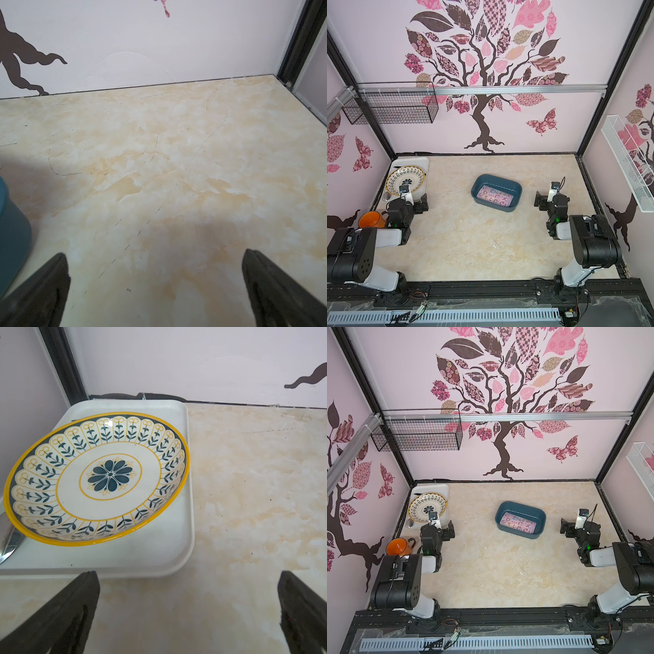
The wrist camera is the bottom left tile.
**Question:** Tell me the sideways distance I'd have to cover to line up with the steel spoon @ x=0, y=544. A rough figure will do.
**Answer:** 175 mm left

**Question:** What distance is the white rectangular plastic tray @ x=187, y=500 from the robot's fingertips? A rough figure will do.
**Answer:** 137 mm

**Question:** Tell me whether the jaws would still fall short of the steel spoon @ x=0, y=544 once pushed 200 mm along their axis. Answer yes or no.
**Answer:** no

